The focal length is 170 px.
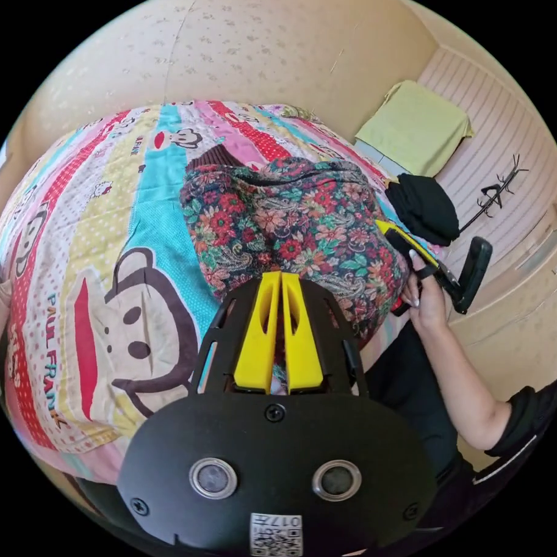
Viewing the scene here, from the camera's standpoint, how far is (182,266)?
19.1 centimetres

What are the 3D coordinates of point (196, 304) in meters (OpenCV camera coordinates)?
(-0.090, 0.028, 0.175)

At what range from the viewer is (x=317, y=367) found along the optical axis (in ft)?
0.214

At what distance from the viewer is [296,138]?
2.389 feet

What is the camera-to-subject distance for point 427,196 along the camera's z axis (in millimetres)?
506

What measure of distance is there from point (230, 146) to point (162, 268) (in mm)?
499

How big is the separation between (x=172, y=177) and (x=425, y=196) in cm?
88.9

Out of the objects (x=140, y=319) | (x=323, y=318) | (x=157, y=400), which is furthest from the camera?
(x=140, y=319)

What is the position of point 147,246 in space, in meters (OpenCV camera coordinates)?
(-0.183, -0.045, 0.197)

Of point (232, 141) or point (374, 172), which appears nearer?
point (232, 141)

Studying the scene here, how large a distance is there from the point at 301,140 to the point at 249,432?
103.3 cm

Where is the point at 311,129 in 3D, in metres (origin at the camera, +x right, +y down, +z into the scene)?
(0.235, -1.113, 0.977)

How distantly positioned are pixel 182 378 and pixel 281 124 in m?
1.295

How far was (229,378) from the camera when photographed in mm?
61

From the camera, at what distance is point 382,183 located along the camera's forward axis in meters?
0.738

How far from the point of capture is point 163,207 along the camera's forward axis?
0.243 m

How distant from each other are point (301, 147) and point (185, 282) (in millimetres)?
723

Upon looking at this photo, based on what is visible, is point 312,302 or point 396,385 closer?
point 312,302

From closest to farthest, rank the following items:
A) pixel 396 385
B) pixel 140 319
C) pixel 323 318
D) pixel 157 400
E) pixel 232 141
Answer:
pixel 323 318 < pixel 157 400 < pixel 140 319 < pixel 396 385 < pixel 232 141

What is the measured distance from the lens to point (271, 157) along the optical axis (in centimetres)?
48.7

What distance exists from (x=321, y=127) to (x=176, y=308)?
1707 millimetres

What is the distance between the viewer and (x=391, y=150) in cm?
140.3

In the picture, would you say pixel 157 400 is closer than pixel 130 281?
Yes
